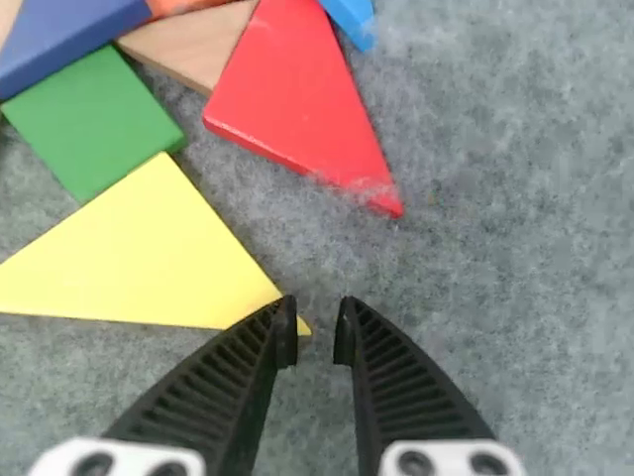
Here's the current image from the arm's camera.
### For the log: distance between point (x=223, y=261) and point (x=559, y=152) (millimetres)? Answer in a sentence.
In the real scene, point (x=223, y=261) and point (x=559, y=152) are separated by 129 millimetres, point to point.

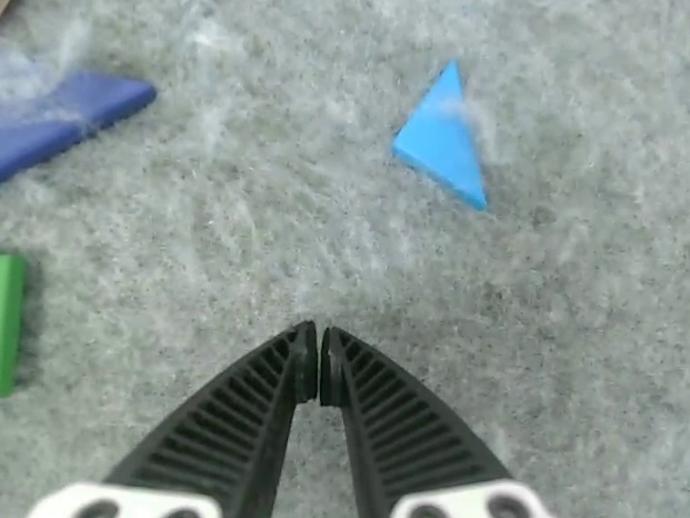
### For the log: distance between point (x=261, y=51) and point (x=206, y=99) (millimetres)? Answer in a sentence.
In the real scene, point (x=261, y=51) and point (x=206, y=99) are separated by 24 millimetres, point to point.

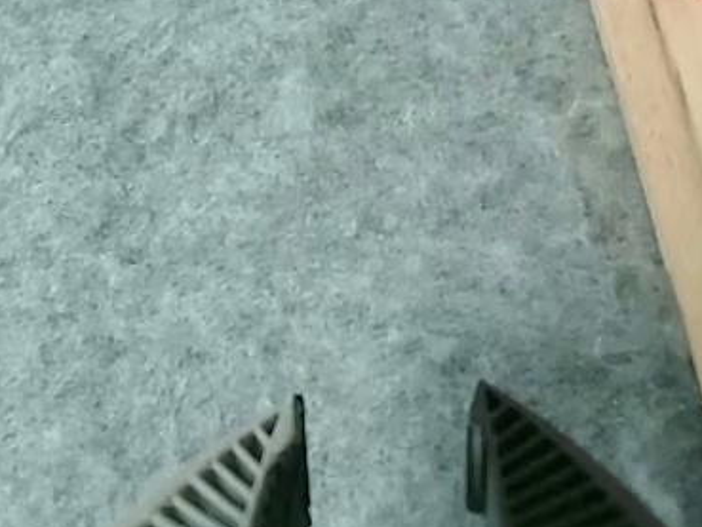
### For the log: distance between point (x=689, y=457) and point (x=573, y=347) (millimetres)? Answer in a sentence.
In the real scene, point (x=689, y=457) and point (x=573, y=347) are separated by 27 millimetres, point to point.

